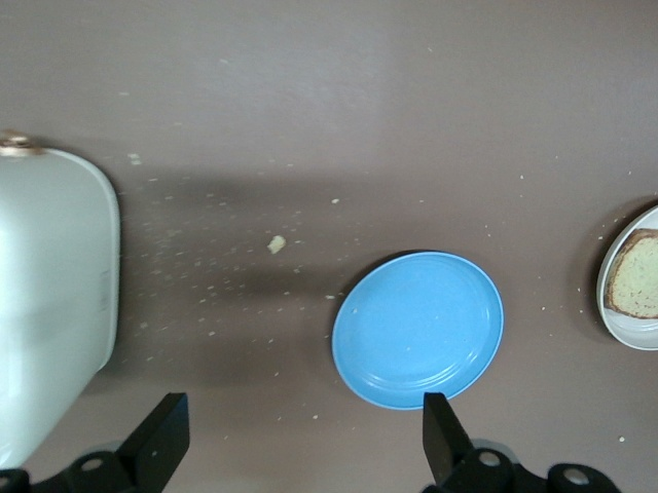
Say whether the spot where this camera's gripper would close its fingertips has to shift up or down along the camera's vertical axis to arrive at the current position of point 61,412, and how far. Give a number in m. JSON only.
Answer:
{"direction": "down", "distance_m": 0.069}

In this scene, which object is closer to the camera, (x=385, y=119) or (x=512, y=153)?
(x=385, y=119)

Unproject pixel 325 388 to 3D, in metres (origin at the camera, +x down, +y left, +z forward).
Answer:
(0.166, 0.009, 0.479)

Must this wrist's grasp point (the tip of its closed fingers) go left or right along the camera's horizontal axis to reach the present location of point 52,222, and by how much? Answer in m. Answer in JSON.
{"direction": "left", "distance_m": 0.183}

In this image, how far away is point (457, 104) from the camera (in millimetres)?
398

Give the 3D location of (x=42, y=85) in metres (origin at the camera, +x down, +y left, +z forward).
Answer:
(-0.144, 0.252, 0.344)

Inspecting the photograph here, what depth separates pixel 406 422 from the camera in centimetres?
51.1

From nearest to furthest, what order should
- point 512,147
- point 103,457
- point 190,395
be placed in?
point 103,457
point 512,147
point 190,395

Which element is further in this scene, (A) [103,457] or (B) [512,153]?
(B) [512,153]

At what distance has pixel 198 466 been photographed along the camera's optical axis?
0.49 metres

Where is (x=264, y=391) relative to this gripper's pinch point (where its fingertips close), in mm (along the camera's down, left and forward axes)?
(104, 69, 304)

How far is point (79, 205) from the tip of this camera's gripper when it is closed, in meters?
0.26

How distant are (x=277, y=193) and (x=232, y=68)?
0.397 feet

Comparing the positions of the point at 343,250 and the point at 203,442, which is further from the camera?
the point at 203,442

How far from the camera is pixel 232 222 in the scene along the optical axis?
1.321ft

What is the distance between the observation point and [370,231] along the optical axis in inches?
16.77

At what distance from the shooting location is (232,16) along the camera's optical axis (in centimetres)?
34.8

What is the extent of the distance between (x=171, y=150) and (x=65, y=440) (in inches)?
13.99

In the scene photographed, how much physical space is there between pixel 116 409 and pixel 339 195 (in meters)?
0.35

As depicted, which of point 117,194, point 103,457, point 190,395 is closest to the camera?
point 103,457

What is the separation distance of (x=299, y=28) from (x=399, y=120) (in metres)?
0.13

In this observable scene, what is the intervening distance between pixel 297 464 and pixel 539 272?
38.4 cm

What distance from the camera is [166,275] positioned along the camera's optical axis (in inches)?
16.13

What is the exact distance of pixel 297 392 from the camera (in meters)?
0.47

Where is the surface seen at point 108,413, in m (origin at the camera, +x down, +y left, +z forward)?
(0.185, 0.254, 0.448)

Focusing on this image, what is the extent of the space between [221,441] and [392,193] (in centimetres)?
35.7

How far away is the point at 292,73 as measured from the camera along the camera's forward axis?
1.210 feet
